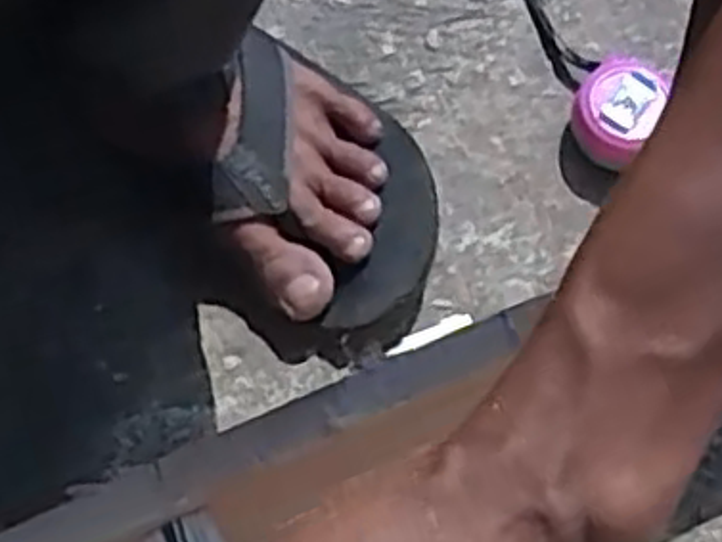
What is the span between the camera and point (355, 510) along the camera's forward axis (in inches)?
11.62

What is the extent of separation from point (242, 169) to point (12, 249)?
0.430 feet

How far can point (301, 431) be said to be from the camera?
40.6 cm

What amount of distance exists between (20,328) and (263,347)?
0.123 metres

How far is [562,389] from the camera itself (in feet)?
0.940

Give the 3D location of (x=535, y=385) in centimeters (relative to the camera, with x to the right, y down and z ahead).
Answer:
(4.5, 2.9, 29.0)

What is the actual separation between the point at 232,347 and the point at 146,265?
0.207 feet

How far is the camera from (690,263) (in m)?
0.276

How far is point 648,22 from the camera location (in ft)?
2.125

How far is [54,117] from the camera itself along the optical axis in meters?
0.607

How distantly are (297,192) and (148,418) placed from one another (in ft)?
0.433

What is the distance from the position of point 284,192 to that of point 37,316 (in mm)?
140

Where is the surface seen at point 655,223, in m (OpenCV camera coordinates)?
(0.074, -0.012, 0.278)

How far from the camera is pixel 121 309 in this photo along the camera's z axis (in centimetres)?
58.7

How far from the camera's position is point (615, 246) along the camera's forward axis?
0.284m

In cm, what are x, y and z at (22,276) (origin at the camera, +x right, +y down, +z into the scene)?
(-17.0, 0.2, 59.6)

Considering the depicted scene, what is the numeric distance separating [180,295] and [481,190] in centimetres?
16.8

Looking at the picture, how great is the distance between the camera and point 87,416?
0.569 meters
